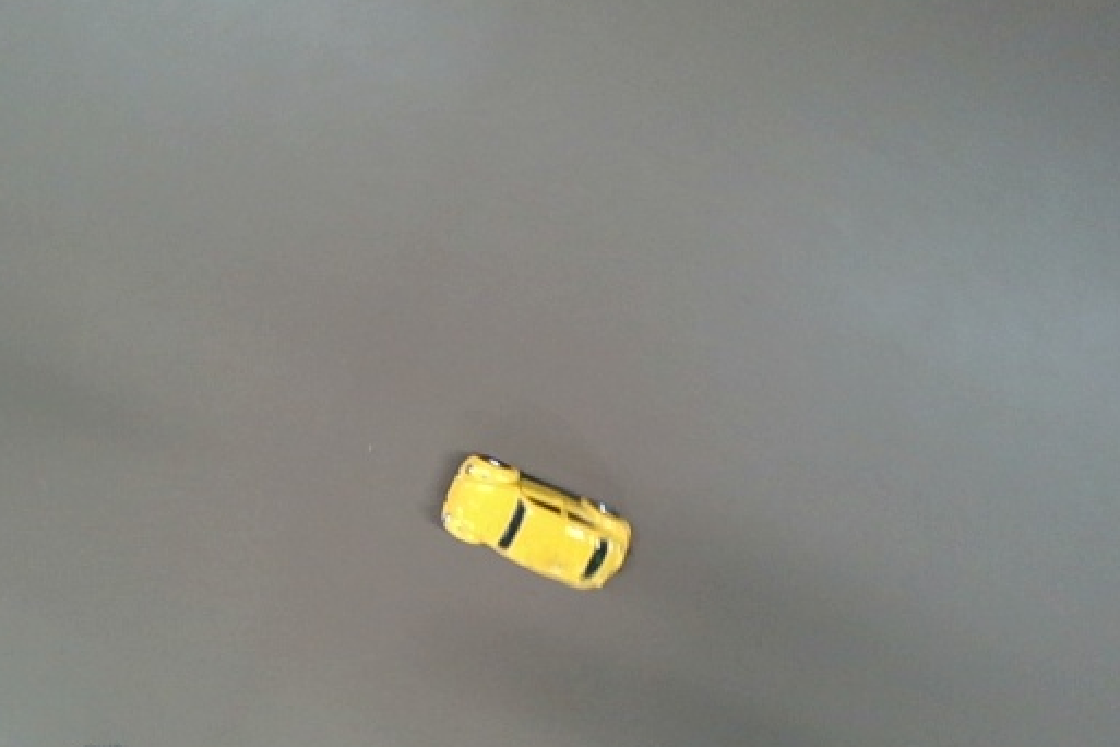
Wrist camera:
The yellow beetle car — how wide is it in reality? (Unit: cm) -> 4.6 cm.
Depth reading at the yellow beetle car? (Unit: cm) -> 44.8 cm.
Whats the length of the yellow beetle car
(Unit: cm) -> 10.3 cm.
